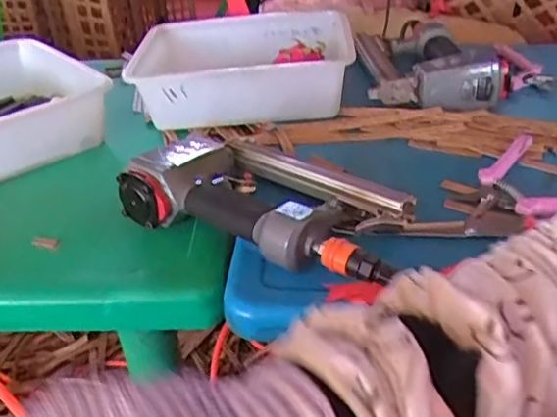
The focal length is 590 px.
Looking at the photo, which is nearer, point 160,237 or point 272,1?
point 160,237

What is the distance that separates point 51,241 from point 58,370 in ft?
1.74

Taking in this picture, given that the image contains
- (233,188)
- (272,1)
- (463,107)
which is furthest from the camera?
(272,1)

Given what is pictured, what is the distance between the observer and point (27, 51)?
83.1 centimetres

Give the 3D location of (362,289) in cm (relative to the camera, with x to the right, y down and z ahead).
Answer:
(6.4, 6.2, 45.2)

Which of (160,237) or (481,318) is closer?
(481,318)

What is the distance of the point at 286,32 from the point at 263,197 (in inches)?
13.30

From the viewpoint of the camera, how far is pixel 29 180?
66.3 cm

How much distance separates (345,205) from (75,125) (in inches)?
13.75

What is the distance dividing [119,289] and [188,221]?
0.09m

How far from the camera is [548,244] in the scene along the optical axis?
26.7 centimetres

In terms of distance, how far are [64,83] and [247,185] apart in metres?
0.36

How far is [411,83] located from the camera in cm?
69.5

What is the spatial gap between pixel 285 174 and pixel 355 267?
0.16 metres

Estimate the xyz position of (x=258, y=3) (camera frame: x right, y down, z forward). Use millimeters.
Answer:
(-43, -435, 1259)

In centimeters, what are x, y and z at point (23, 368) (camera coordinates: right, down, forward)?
(-42.2, 26.5, 98.2)

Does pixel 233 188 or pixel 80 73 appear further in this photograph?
pixel 80 73

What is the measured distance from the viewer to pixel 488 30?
3.001 ft

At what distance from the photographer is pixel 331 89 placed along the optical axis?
0.68 m

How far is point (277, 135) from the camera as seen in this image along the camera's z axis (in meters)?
0.67

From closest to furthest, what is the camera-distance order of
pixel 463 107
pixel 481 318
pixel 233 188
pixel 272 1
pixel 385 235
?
pixel 481 318
pixel 385 235
pixel 233 188
pixel 463 107
pixel 272 1

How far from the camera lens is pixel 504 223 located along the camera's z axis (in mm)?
534

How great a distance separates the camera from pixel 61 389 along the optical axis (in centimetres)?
100.2
